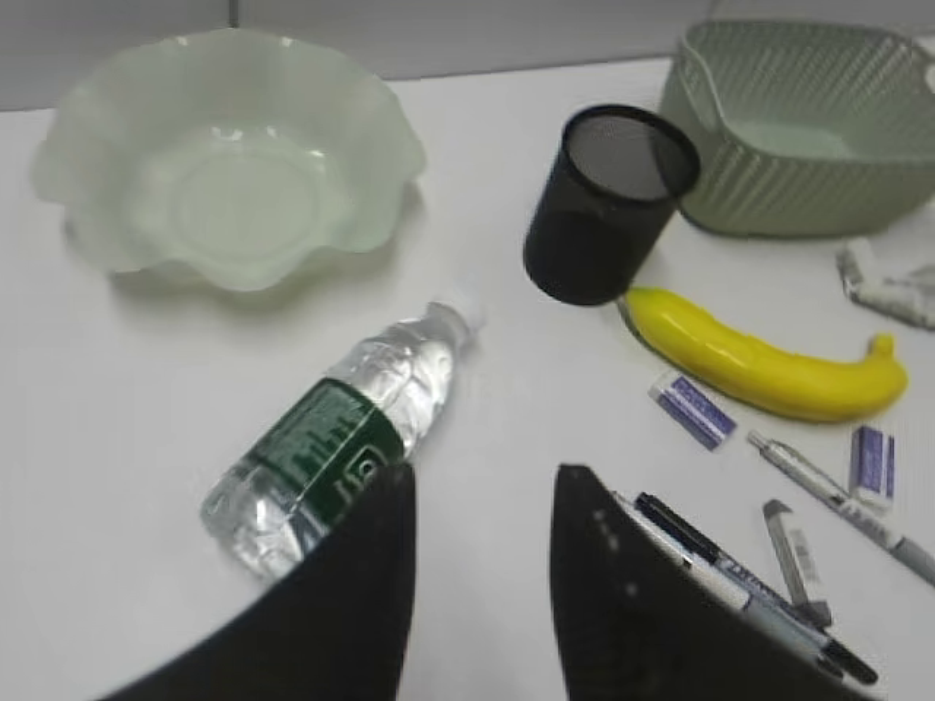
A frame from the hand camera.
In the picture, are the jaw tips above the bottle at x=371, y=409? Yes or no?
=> no
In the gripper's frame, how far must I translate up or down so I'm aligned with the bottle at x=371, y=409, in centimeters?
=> down by 8.5 centimeters
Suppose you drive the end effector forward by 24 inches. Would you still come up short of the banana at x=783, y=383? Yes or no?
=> no
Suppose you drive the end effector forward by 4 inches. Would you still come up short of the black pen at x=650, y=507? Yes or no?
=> yes
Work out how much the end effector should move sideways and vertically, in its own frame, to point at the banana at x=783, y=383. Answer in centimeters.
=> right by 18.2 centimeters, then down by 11.1 centimeters
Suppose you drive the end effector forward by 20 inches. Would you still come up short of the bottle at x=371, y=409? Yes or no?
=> no
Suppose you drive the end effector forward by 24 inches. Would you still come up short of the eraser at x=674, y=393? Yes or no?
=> no
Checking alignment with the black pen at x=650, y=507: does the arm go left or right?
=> right
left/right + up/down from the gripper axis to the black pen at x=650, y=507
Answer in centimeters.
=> right by 9.5 centimeters, then down by 15.6 centimeters
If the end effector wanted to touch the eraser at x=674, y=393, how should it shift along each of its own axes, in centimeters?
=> right by 12.0 centimeters, then down by 11.9 centimeters, then forward by 29.0 centimeters
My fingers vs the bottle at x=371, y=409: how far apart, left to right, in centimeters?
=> left by 4.9 centimeters
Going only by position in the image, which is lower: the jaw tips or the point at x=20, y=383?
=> the jaw tips
